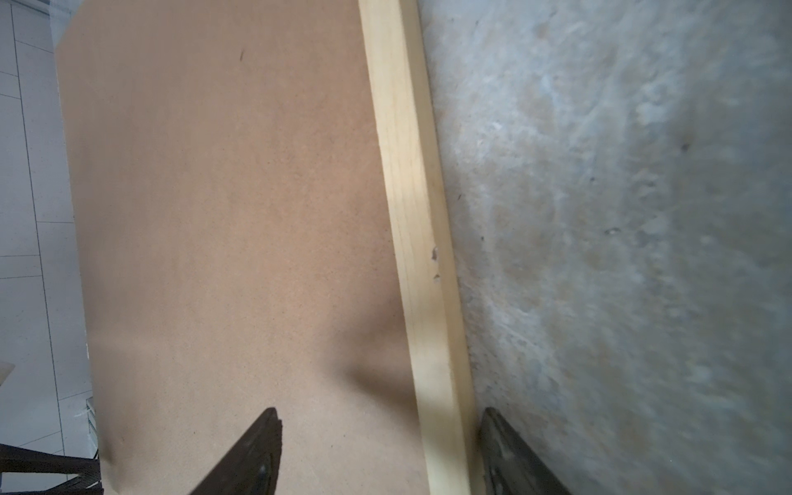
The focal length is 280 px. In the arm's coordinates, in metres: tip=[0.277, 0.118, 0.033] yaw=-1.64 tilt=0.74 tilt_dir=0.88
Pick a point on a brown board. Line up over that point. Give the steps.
Brown board: at (237, 265)
Going straight down, the gripper lands at: (408, 399)
Offset right in the picture ~ -0.098 m
Offset up in the picture ~ 0.047 m
Picture right, in the arm's axes = (cos(yaw), sin(yaw)) = (cos(-1.64), sin(-1.64)) = (-0.069, -0.998)
Picture up, in the arm's axes = (-sin(yaw), cos(yaw)) = (0.998, -0.069)
Move = offset right * picture right + offset up * picture up = -0.098 * (-0.069, -0.998) + 0.047 * (0.998, -0.069) = (0.054, 0.095) m
New position = tip + move = (0.277, 0.118) + (0.054, 0.095) = (0.331, 0.213) m
Length of the move = sqrt(0.054**2 + 0.095**2) = 0.109 m
Lined up before the move (within 0.02 m)? 0.109 >= 0.02, so no
